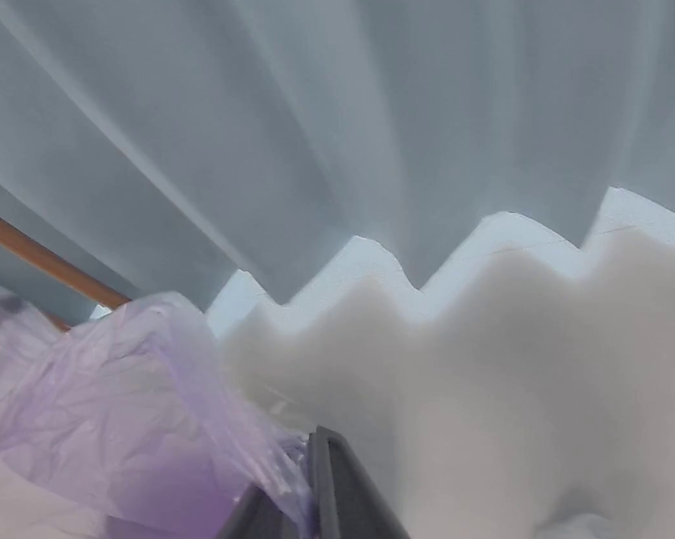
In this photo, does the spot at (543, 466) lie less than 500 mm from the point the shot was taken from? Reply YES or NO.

YES.

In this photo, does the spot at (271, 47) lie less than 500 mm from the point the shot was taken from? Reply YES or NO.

YES.

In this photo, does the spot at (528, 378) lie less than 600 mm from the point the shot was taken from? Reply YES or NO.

YES.

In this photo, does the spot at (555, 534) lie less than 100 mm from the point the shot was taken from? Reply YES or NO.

NO.

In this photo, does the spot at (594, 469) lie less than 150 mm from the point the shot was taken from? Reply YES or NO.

NO.

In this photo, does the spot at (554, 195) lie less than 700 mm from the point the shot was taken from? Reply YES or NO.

YES.

